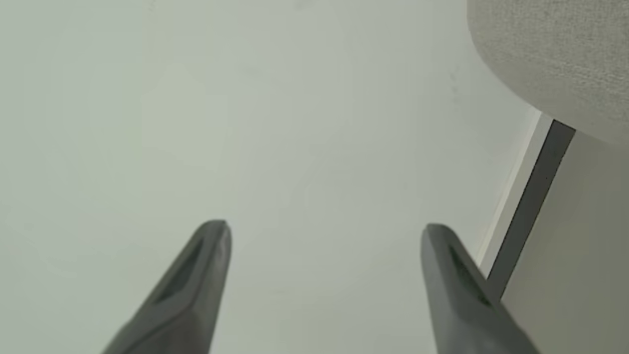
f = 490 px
The scene depth at point (x=105, y=187) is 685 millimetres.
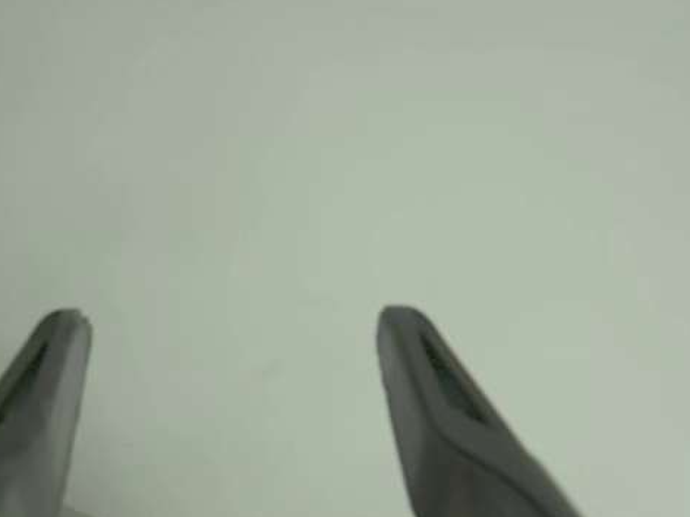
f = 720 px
The scene depth at point (x=592, y=49) is 636 millimetres.
